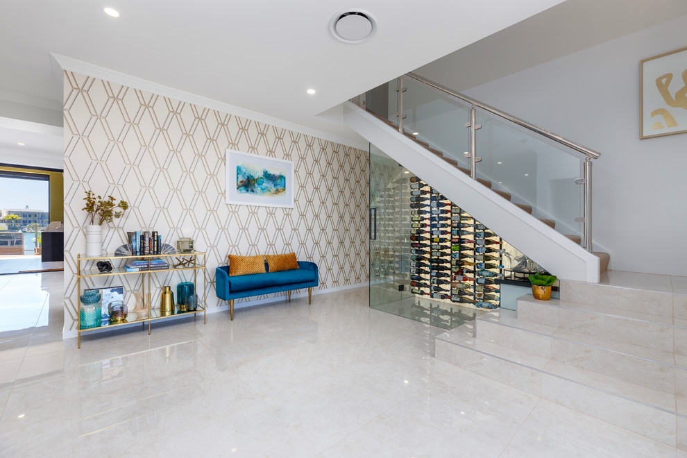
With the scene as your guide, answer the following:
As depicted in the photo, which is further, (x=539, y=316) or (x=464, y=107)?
(x=464, y=107)

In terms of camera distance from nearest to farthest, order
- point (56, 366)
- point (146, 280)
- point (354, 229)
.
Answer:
point (56, 366)
point (146, 280)
point (354, 229)

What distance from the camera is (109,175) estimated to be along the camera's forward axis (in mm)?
3484

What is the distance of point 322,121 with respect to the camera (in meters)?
4.89

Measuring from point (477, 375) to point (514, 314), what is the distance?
2.86 feet

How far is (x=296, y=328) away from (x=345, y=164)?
11.2 ft

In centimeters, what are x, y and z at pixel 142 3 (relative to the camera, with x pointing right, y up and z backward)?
(-152, 171, -236)

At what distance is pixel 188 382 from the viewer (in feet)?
7.53

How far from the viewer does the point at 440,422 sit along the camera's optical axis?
1809mm

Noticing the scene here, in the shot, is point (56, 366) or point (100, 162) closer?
point (56, 366)

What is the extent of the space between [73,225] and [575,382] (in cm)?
459

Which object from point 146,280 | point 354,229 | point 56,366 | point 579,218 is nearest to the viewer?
point 56,366

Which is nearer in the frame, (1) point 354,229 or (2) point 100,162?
(2) point 100,162

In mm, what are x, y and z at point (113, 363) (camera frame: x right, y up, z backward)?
(-1921, -1127, -2605)

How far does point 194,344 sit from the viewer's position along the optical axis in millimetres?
3064

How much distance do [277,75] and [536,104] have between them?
3.71m

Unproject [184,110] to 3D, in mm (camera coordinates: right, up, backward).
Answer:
(-2042, 1524, -4020)

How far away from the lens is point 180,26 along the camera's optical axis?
2639 millimetres

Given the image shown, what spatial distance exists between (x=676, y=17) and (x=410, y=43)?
10.8ft

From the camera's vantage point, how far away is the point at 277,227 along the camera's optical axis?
4.98 m

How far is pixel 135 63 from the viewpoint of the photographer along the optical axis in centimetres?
326

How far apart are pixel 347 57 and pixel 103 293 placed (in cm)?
351

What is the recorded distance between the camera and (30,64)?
3.34 m
